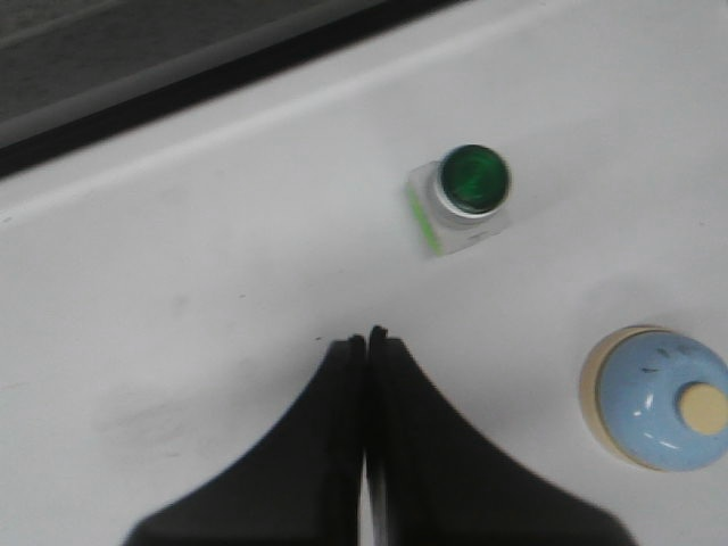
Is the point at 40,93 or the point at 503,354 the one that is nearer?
the point at 40,93

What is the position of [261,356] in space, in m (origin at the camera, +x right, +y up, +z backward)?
(-0.048, -0.050, -0.258)

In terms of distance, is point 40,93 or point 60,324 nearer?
point 40,93

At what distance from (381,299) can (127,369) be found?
0.120 metres

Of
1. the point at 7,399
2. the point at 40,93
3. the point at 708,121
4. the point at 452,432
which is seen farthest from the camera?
the point at 708,121

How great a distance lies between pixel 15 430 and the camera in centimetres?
24.8

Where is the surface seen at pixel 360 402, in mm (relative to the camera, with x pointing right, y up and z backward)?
(-1, -27, -99)

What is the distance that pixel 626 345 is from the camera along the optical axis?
250mm

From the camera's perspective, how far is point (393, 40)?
0.932 ft

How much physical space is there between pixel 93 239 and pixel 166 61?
0.090 metres

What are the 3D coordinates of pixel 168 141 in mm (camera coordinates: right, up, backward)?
(-95, 51, -271)

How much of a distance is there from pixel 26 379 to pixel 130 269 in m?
0.065

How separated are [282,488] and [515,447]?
21.6cm

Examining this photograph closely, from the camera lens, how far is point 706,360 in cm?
23.4

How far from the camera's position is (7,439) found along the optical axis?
24.7 cm

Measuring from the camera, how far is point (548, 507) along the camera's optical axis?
0.061 m

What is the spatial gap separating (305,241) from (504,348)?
0.107m

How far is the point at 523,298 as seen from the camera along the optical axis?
0.877 feet

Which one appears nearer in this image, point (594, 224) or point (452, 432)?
point (452, 432)

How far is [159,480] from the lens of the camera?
24.8 centimetres

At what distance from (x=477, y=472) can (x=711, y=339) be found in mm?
248

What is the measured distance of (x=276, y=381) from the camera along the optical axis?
256mm

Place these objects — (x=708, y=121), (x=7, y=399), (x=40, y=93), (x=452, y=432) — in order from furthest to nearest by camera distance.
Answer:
1. (x=708, y=121)
2. (x=7, y=399)
3. (x=40, y=93)
4. (x=452, y=432)
